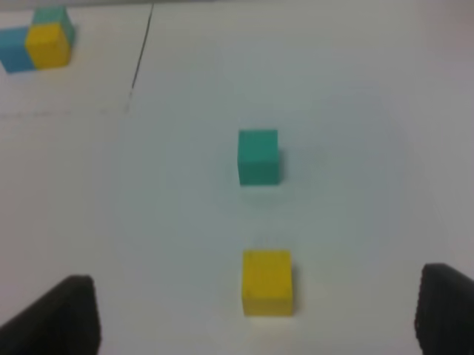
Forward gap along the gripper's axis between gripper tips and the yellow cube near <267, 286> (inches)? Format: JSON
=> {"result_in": 7.3}
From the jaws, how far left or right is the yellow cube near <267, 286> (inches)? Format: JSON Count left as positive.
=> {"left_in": -0.8}
